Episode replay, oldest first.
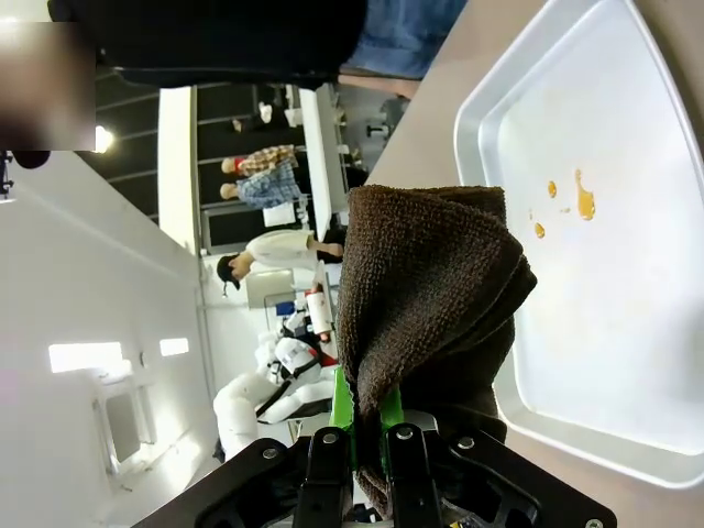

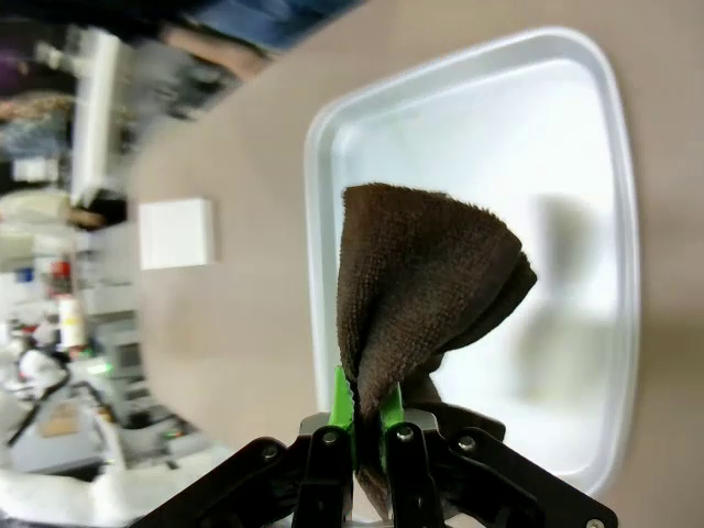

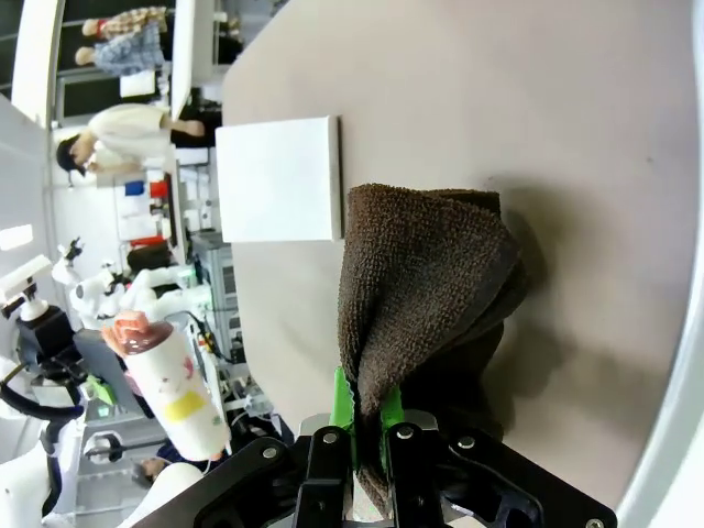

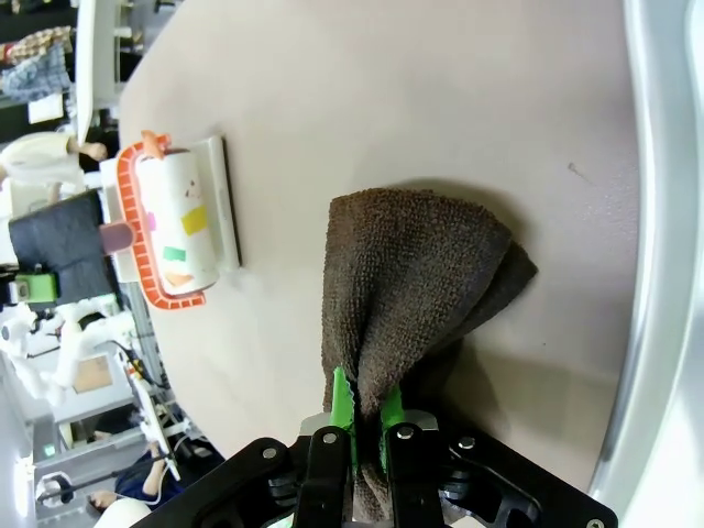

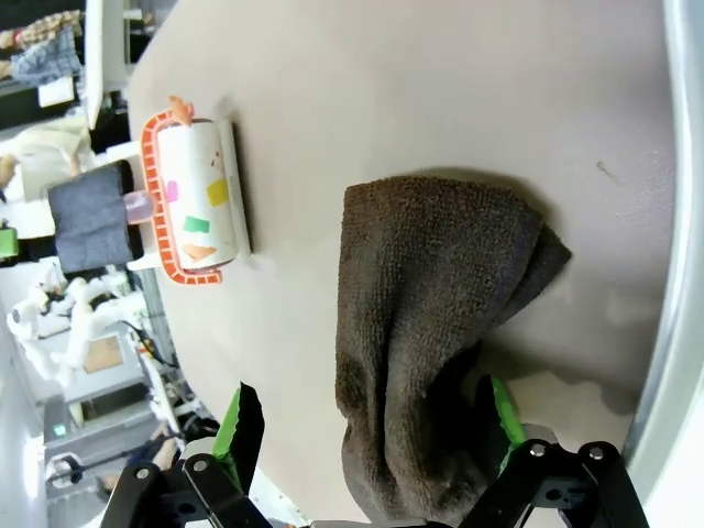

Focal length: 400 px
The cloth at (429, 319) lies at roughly 12.5 cm from the camera.
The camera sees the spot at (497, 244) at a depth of 11.5 cm.
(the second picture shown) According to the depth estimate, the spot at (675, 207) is 20.2 cm from the camera.
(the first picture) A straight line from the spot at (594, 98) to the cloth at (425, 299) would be 24.9 cm long.
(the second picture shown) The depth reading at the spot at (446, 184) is 32.7 cm.
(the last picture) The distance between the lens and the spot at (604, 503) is 7.1 cm.
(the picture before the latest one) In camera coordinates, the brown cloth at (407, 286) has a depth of 12.5 cm.
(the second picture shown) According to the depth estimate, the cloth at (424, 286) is 11.9 cm from the camera.
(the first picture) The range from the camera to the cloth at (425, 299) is 12.2 cm.
